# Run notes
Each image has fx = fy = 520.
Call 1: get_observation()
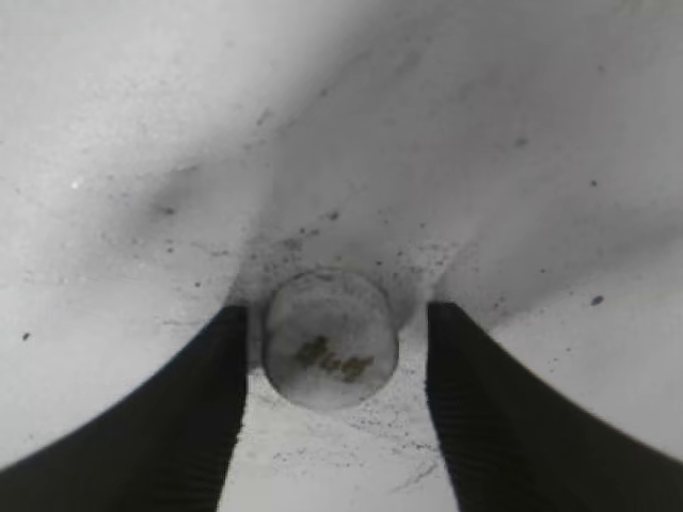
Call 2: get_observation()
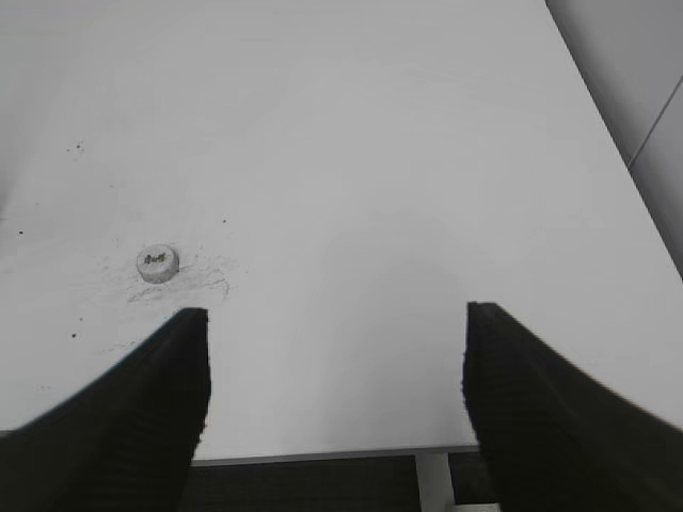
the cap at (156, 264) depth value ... 39.4 cm
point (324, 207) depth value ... 43.4 cm
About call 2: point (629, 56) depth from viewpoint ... 50.6 cm
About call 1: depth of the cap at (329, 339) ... 10.4 cm
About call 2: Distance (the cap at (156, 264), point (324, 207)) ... 13.8 cm
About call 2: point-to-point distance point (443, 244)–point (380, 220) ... 5.4 cm
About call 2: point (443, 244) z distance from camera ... 40.8 cm
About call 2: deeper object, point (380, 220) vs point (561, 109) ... point (561, 109)
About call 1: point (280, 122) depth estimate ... 9.4 cm
